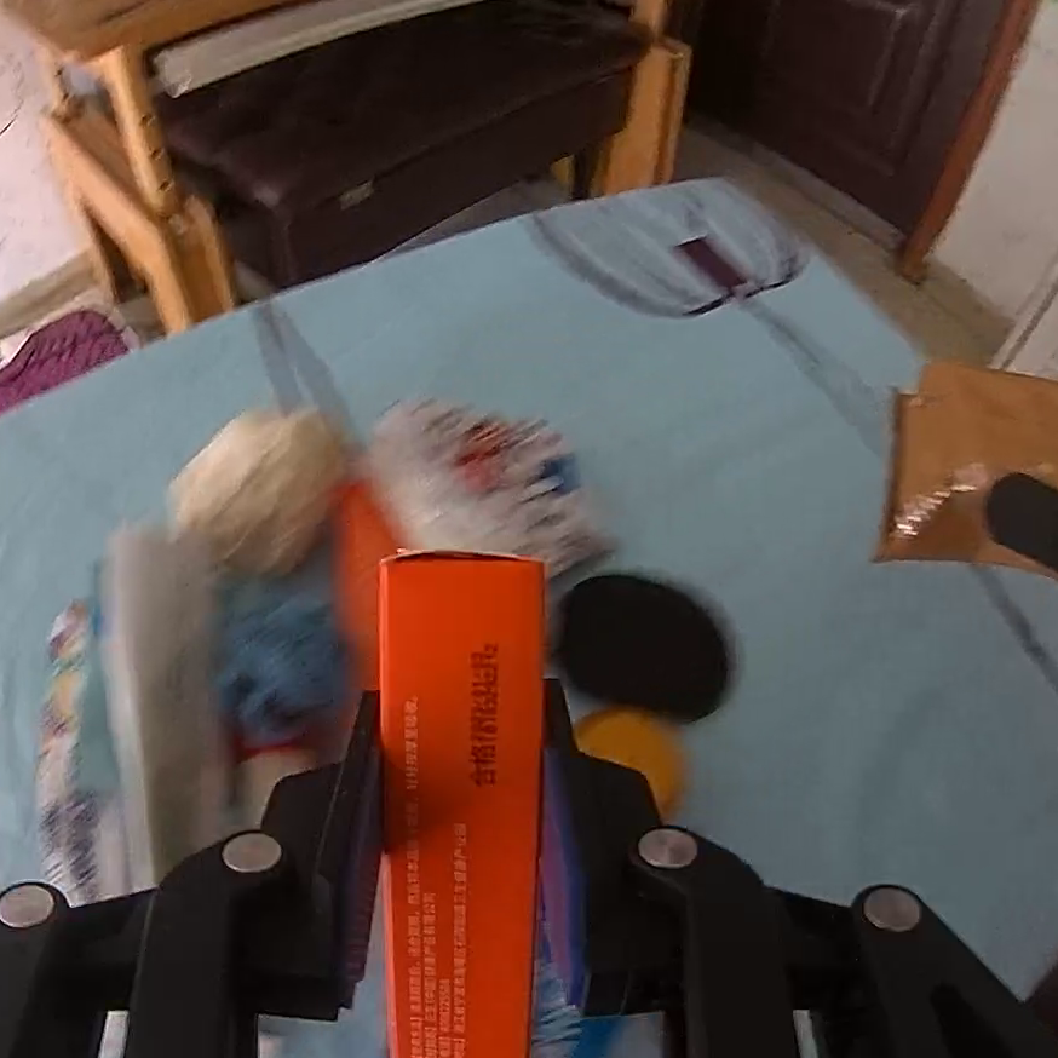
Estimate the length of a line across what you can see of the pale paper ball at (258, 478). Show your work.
Actual size ≈ 4.3 cm
Edge pixels: (212, 438), (319, 531)
Size in pixels = √((319 − 212)² + (531 − 438)²) = 142 px
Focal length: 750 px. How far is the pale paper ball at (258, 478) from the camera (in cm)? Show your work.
Depth = focal length × actual size / size in pixels = 750 × 4.3 / 142 = 22.7 cm
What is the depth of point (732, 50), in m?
1.578
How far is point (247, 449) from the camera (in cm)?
20.8
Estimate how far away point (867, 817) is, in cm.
19.8
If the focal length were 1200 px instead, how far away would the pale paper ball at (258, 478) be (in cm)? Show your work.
Depth = focal length × actual size / size in pixels = 1200 × 4.3 / 142 = 36.3 cm
